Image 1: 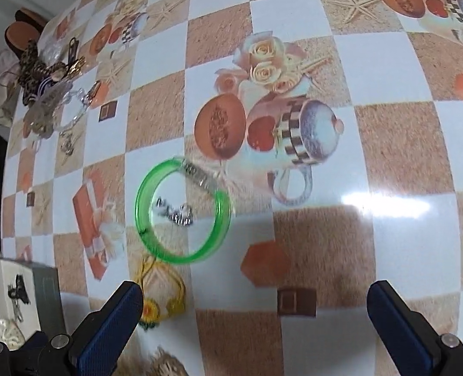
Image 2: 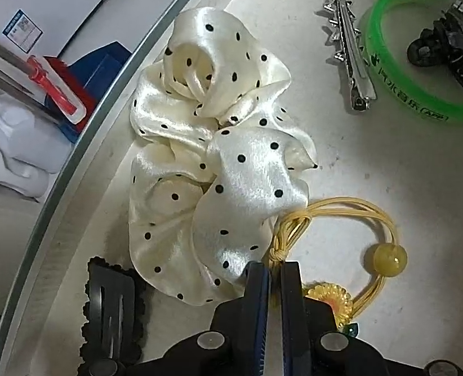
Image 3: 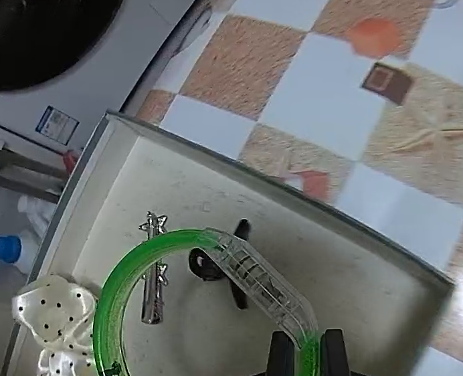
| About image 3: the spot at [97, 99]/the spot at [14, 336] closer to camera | the spot at [14, 336] |
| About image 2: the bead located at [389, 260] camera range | 12 cm |
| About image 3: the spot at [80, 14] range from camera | 81 cm |
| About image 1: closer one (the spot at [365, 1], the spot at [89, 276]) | the spot at [365, 1] |
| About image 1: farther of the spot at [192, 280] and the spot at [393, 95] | the spot at [192, 280] |
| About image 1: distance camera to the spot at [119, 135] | 24 cm |
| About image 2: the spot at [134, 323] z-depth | 13 cm |
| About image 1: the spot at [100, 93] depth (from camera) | 26 cm |
